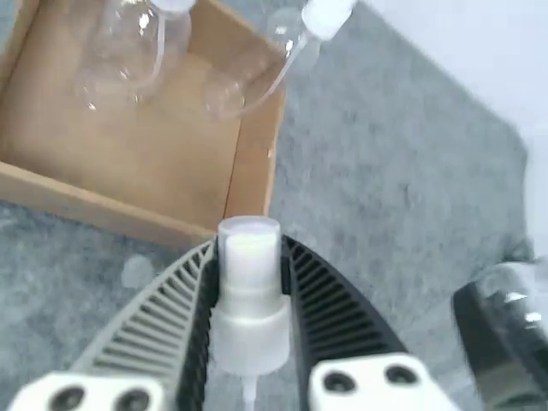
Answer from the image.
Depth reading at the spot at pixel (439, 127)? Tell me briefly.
Roughly 57.6 cm from the viewpoint.
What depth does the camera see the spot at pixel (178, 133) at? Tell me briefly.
Maybe 33.0 cm.
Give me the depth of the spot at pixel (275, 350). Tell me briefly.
Estimated at 12.9 cm.
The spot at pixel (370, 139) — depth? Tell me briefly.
47.3 cm or so.
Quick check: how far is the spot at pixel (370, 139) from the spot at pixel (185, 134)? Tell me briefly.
Just about 24.1 cm.
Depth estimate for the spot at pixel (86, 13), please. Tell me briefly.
29.5 cm.
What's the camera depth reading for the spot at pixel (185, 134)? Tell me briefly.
Depth: 33.4 cm.
